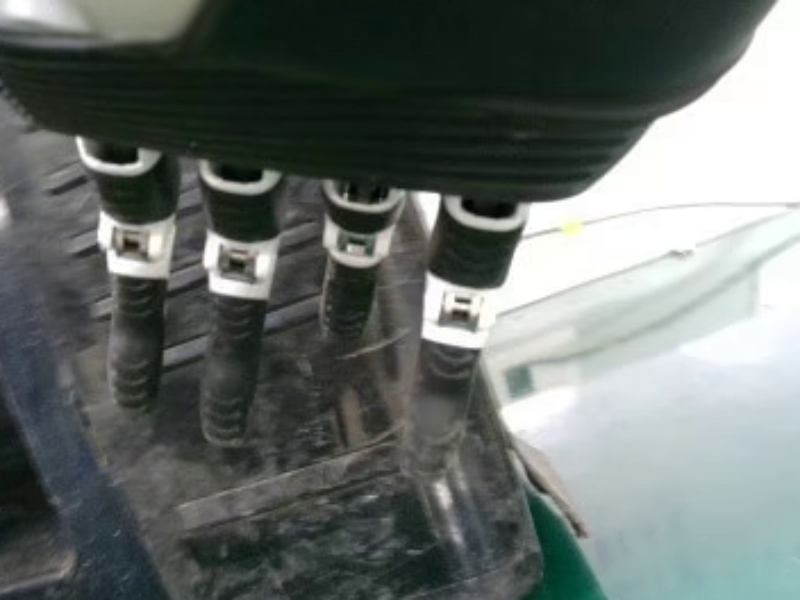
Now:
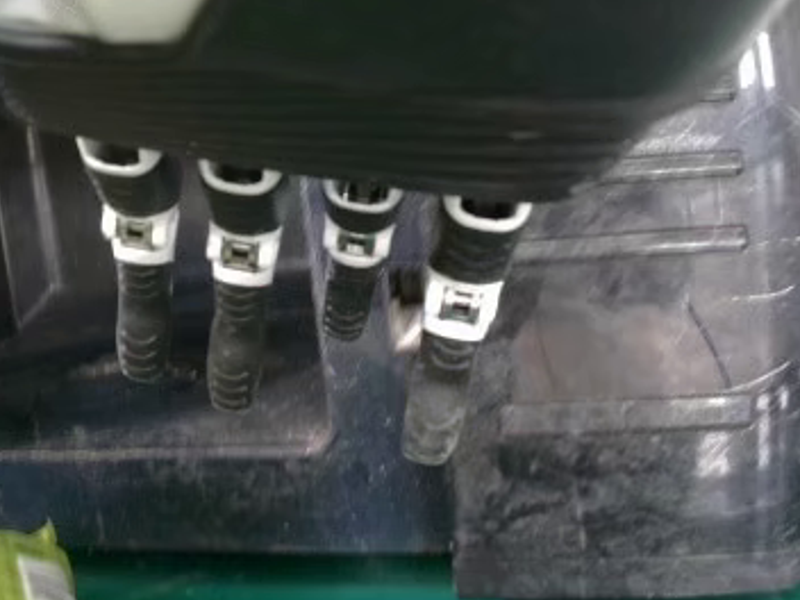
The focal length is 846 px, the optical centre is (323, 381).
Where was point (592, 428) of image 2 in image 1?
[261, 505]
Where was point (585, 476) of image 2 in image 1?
[271, 549]
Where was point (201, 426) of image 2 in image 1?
out of view
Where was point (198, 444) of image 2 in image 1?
out of view
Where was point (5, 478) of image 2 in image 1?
out of view
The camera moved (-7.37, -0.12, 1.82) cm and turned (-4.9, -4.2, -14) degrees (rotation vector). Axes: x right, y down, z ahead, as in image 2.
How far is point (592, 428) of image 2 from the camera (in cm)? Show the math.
Match in image 1: (261, 505)
Lens distortion: small
Without the rotation = (261, 505) rotated by (4.9, 4.2, 14) degrees = (304, 421)
Parallax in x = 304 − 592 = -288 px
Pixels from centre = 304 − 323 = -19 px
Depth = (focal length × move right − pixels from centre × move ahead) / parallax = (846 × (-7.37) − (-19) × 1.82) / (-288) = (-6235.02 − (-34.58)) / (-288) = -6200.44 / (-288) = 21.5 cm
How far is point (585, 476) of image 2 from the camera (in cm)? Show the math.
Match in image 1: (271, 549)
Lens distortion: small
Without the rotation = (271, 549) rotated by (4.9, 4.2, 14) degrees = (303, 465)
Parallax in x = 303 − 585 = -282 px
Pixels from centre = 303 − 323 = -20 px
Depth = (focal length × move right − pixels from centre × move ahead) / parallax = (846 × (-7.37) − (-20) × 1.82) / (-282) = (-6235.02 − (-36.4)) / (-282) = -6198.62 / (-282) = 22.0 cm
